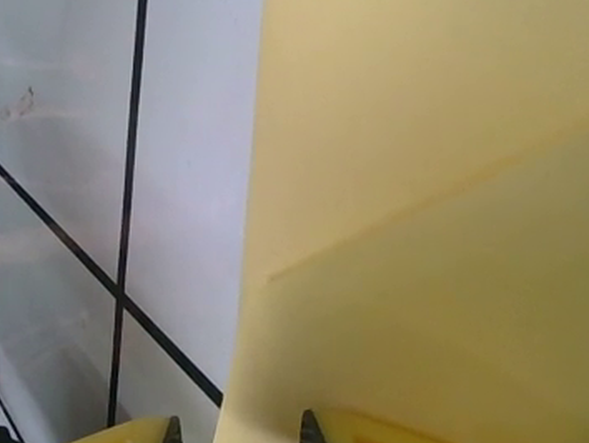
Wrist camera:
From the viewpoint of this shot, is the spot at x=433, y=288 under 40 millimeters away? no
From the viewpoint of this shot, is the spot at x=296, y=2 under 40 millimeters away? no
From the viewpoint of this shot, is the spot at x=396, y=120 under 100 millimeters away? yes
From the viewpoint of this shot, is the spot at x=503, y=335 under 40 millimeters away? no
